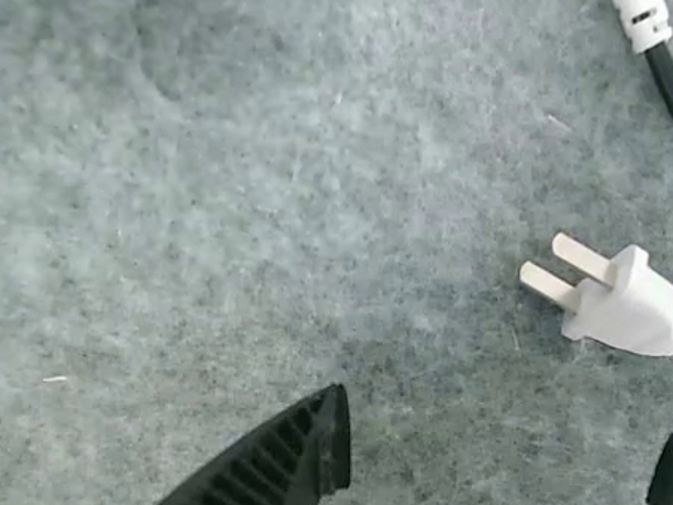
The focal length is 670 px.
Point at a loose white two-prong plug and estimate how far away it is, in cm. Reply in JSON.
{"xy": [630, 306], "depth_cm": 13.8}
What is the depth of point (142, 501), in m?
0.138
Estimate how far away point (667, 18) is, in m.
0.154
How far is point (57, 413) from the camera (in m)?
0.134
